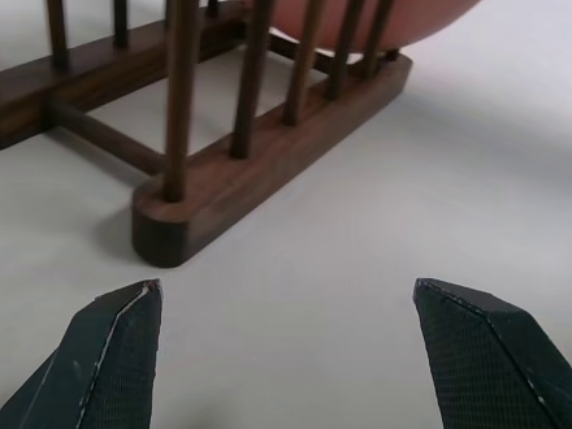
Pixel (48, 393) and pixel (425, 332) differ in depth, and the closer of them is pixel (48, 393).
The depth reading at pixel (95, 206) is 18.8 cm.
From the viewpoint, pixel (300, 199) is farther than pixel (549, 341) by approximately 14.3 cm.
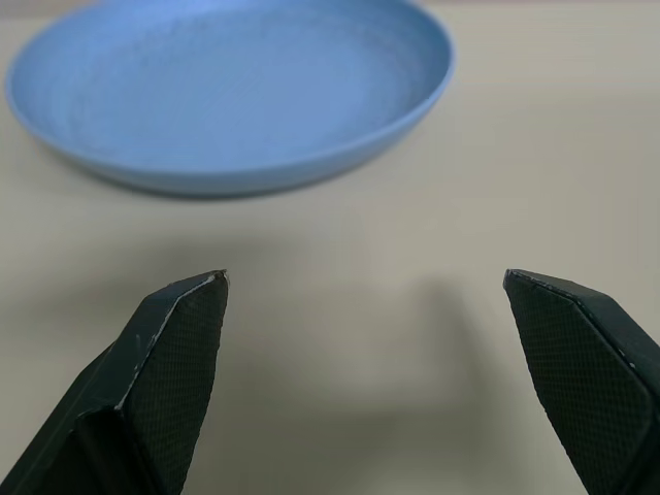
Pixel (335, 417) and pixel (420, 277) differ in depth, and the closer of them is pixel (335, 417).
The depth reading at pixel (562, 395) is 7.7 cm.
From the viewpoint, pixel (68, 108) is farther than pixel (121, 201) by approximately 2.8 cm.
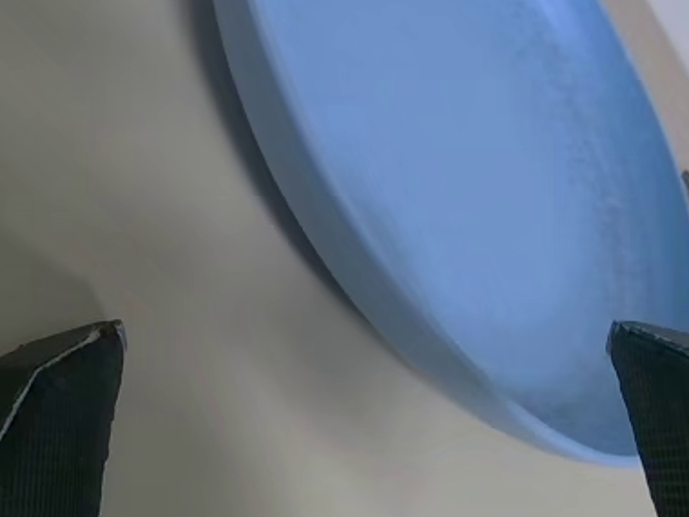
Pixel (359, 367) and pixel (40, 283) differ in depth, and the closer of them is pixel (40, 283).
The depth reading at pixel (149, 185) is 11.5 cm.
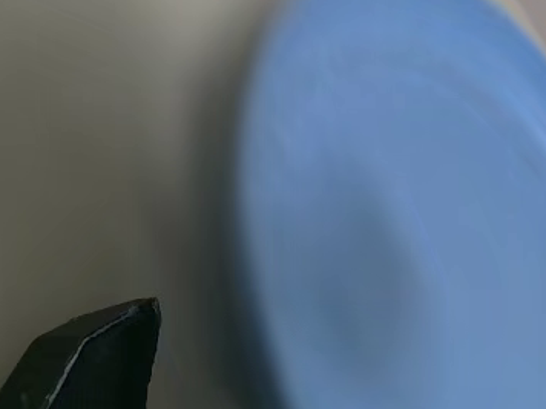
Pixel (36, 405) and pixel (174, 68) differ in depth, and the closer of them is pixel (36, 405).
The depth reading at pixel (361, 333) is 13.6 cm.
